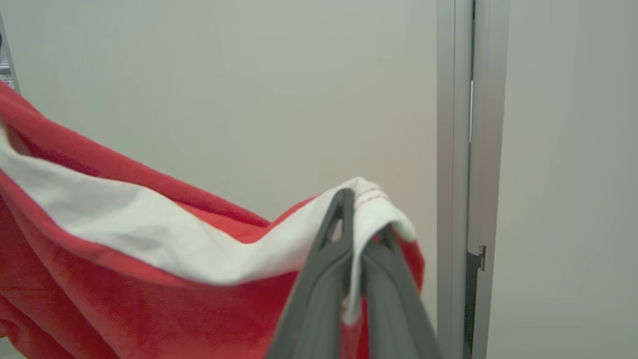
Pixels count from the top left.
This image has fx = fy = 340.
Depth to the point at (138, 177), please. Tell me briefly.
About 16.1 centimetres from the camera.
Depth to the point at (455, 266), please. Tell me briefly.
About 40.6 centimetres from the camera.
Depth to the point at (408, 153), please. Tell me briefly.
About 39.7 centimetres from the camera.
